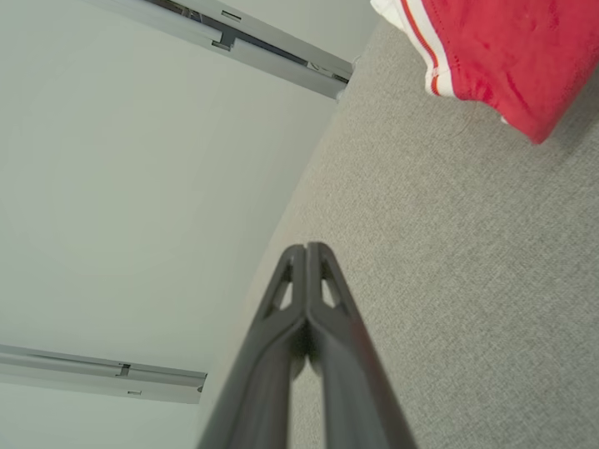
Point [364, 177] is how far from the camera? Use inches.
~13 inches
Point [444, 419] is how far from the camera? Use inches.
~8 inches
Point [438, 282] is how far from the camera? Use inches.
~9 inches
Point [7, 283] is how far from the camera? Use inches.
~41 inches
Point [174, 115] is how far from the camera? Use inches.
~33 inches
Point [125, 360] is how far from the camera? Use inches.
~49 inches
